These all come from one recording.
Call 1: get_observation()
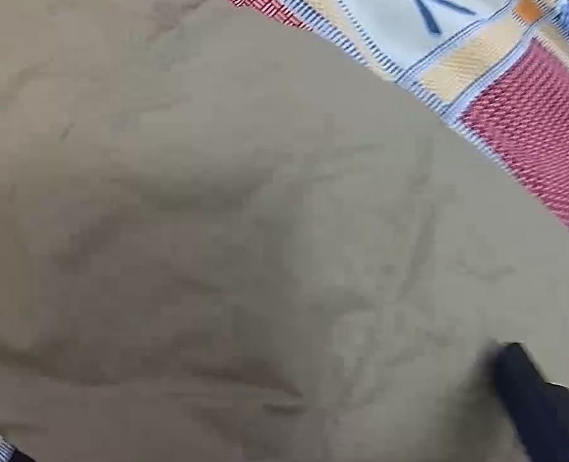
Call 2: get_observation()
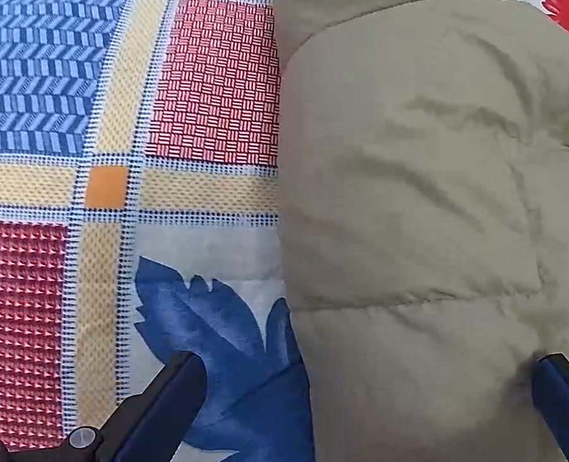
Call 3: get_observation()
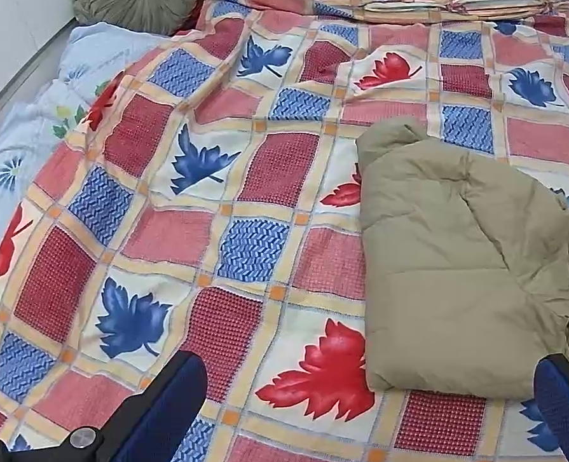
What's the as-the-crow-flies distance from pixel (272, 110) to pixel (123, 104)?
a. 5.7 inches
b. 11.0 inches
b

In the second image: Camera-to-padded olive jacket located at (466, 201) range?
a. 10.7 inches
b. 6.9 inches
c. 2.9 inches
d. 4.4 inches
d

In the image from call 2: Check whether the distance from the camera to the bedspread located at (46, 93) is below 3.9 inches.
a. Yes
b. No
b

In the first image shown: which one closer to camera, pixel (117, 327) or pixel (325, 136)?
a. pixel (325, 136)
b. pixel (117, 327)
b

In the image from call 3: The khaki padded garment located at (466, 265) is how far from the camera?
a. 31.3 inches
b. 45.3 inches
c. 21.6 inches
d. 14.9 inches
d

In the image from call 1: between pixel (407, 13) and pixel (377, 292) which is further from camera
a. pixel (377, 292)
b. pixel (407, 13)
b

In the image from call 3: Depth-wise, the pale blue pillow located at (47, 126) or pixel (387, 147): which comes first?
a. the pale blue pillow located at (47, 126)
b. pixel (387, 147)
b

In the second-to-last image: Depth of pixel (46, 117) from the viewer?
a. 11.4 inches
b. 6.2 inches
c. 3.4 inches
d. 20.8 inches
b

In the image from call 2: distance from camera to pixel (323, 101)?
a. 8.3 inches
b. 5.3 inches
b

